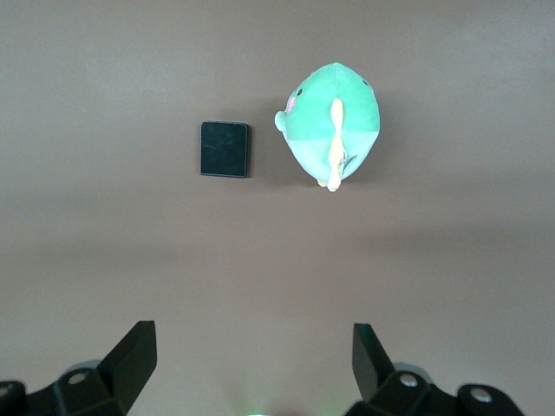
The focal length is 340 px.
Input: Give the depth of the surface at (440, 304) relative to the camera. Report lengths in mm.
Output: 577 mm.
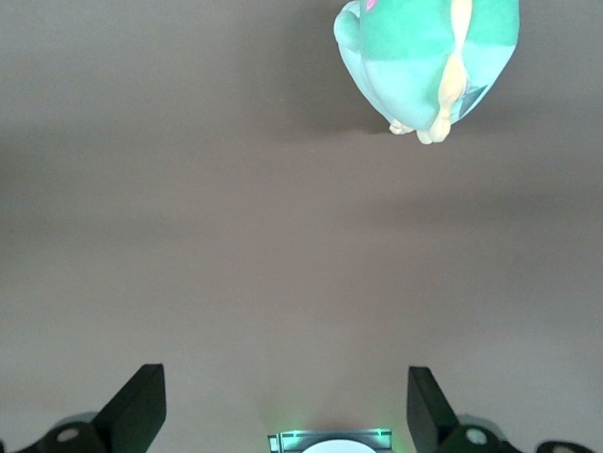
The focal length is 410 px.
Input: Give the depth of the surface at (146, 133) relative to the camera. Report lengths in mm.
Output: 454 mm.
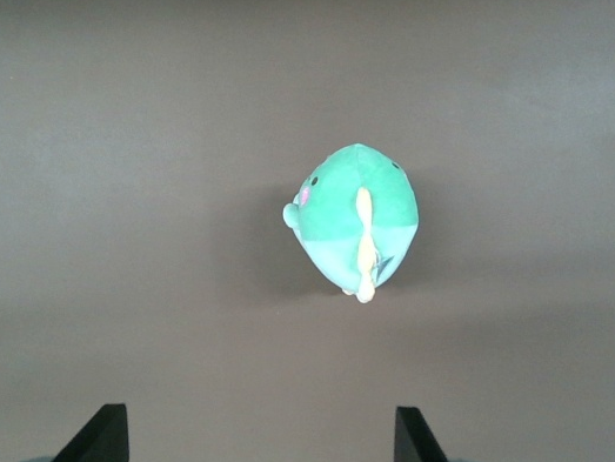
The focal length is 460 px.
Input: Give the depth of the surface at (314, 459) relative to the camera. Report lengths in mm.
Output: 568 mm.
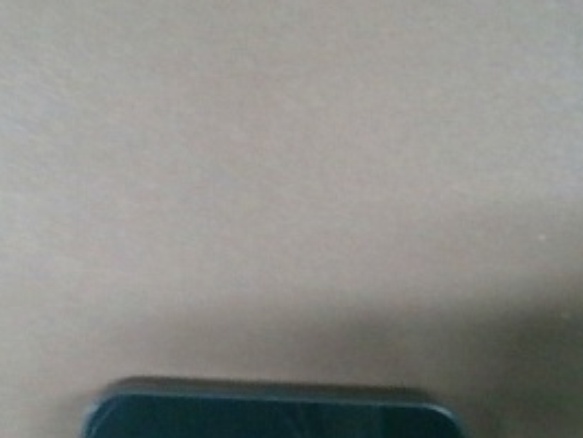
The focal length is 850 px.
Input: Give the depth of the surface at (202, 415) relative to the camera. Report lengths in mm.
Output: 153 mm.
